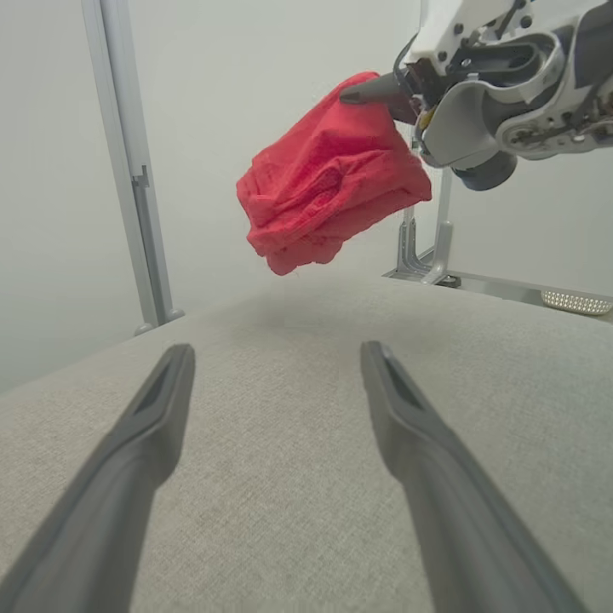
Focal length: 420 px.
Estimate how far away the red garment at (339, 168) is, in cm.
34.6
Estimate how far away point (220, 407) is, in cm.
28.2
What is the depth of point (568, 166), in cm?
105.0
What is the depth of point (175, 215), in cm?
74.7
